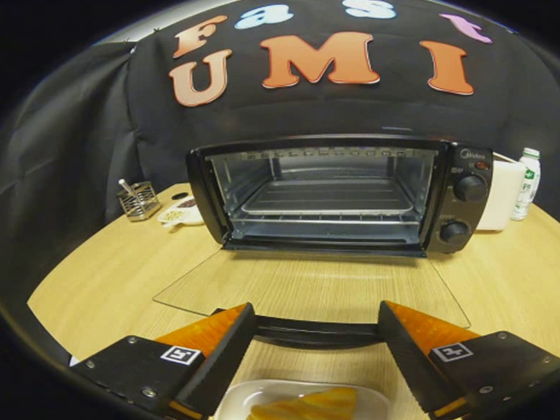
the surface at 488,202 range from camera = 0.261 m
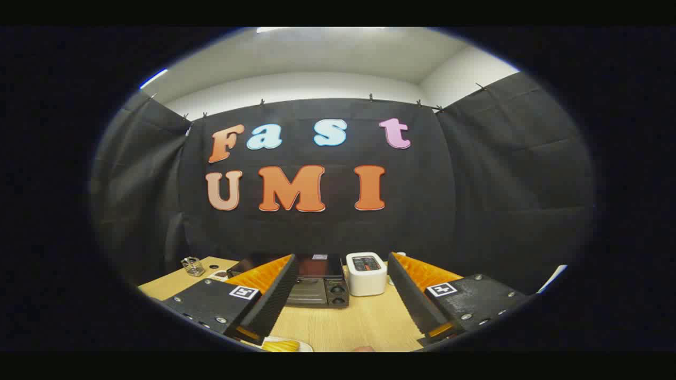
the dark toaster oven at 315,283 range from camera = 0.429 m
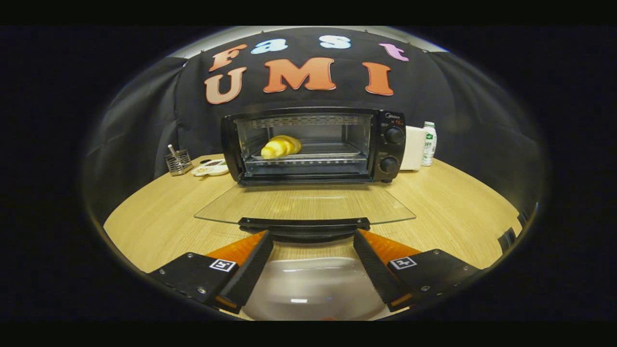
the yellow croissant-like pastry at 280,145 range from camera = 0.287 m
